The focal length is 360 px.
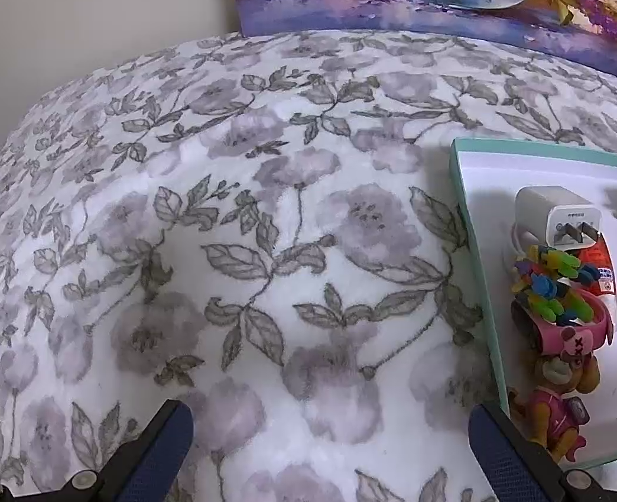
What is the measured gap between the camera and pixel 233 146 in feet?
1.052

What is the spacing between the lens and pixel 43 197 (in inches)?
13.69

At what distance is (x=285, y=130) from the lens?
0.321 metres

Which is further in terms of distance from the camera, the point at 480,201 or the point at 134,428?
the point at 480,201

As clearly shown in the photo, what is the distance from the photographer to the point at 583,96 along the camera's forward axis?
12.25 inches

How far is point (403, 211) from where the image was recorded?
0.252 m

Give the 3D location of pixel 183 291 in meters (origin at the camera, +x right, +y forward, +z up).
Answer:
(-0.088, 0.242, -0.026)

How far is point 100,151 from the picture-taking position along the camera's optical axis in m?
0.368

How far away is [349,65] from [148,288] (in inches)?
12.29

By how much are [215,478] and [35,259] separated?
0.285m

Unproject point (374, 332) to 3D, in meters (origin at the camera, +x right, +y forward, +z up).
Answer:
(0.039, 0.207, -0.048)

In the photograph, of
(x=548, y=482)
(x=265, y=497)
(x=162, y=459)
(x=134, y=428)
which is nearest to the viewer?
(x=548, y=482)

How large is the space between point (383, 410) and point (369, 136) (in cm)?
21.9

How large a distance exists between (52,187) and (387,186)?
0.377 m

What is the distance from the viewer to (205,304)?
23.4 centimetres

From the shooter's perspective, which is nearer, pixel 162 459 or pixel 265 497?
pixel 162 459

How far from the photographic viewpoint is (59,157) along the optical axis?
0.390 meters
